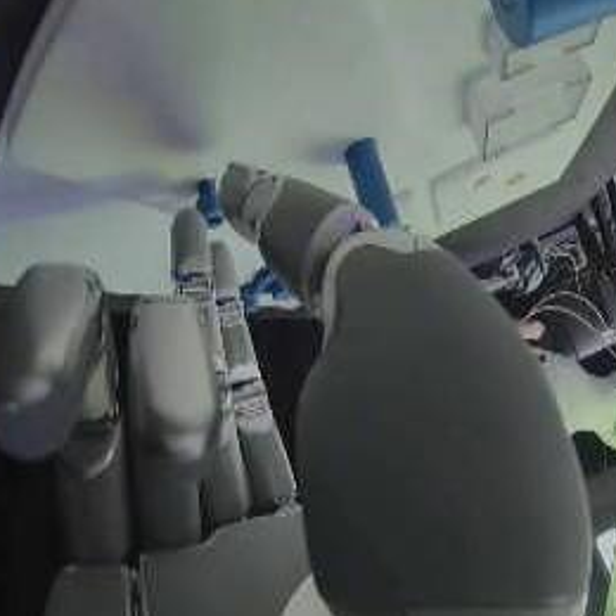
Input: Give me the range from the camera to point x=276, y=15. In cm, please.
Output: 8.9 cm
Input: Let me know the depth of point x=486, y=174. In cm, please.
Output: 22.7 cm
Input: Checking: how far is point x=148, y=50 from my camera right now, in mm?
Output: 82 mm
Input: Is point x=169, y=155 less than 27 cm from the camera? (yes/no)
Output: yes
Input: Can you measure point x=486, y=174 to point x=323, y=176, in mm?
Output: 143 mm
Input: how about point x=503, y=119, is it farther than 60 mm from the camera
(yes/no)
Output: yes
